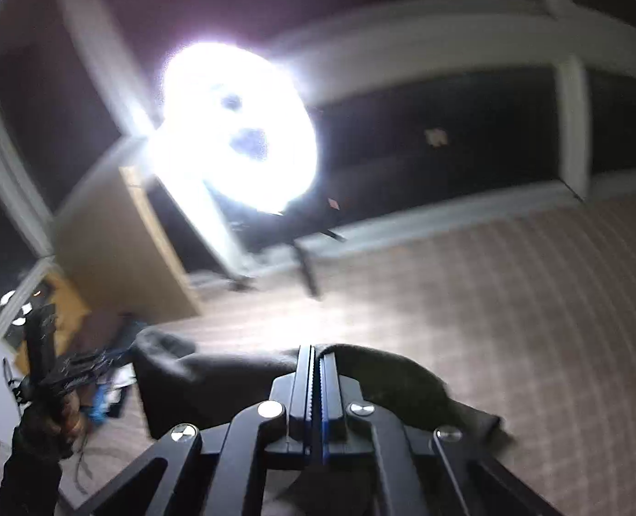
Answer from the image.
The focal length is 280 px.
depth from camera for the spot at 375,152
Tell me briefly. Approximately 505 mm.
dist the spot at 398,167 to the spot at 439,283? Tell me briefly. Roughly 250 mm.
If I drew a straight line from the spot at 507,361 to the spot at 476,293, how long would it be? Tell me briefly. It comes to 114 mm.
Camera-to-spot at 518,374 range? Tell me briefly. 244 mm from the camera.
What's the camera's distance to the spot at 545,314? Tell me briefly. I'd estimate 275 mm.
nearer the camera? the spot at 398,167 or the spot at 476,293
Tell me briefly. The spot at 476,293 is in front.
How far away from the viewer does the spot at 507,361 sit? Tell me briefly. It's about 263 mm away.
